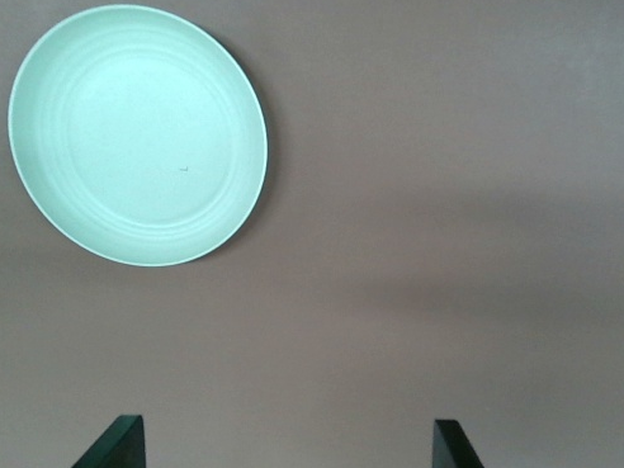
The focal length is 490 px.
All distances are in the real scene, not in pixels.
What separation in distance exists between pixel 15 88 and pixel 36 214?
123 mm

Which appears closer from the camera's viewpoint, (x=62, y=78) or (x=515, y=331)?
(x=62, y=78)

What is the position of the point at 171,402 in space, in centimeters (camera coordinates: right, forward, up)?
(-15.4, 53.9, -18.7)

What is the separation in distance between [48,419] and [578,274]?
0.594 m

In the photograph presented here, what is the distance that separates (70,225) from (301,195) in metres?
0.220

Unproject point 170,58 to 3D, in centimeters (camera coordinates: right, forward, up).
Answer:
(-12.3, 43.5, 15.3)

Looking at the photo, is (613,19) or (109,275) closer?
(613,19)

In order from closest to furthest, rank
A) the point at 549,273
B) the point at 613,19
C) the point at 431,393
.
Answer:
the point at 613,19 < the point at 549,273 < the point at 431,393

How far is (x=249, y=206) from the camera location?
0.452 m

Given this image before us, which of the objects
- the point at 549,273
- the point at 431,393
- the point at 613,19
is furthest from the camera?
the point at 431,393

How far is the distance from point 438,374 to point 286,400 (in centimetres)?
16.8

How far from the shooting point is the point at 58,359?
52.8cm

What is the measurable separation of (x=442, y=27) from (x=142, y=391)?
0.475 meters

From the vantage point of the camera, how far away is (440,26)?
0.428 m

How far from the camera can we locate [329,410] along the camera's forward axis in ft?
1.759

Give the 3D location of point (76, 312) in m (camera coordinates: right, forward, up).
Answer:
(-0.244, 0.512, -0.082)

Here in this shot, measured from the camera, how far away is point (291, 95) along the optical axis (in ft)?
1.468

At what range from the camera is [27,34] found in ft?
1.444

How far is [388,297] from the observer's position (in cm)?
49.7

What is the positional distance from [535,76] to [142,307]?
17.31 inches

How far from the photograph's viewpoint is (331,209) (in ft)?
1.558

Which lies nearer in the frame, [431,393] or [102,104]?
[102,104]

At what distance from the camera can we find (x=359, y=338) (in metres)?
0.511
